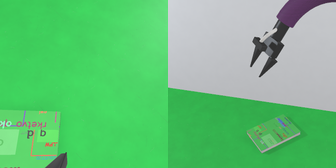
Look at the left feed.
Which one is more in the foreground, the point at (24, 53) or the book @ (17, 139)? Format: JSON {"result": "book @ (17, 139)"}
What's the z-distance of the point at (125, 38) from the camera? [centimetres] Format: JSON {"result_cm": 49.4}
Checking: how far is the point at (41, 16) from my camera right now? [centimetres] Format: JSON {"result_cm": 49.9}
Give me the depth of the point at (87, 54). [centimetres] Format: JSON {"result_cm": 46.4}
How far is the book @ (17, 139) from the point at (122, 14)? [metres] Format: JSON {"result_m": 0.412}
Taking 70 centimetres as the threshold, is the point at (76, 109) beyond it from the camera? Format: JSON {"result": false}
